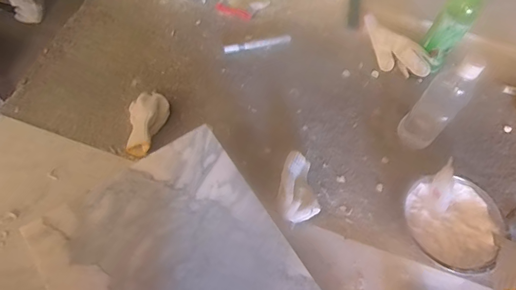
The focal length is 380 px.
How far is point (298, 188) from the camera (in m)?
0.60
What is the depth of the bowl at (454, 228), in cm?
60.2
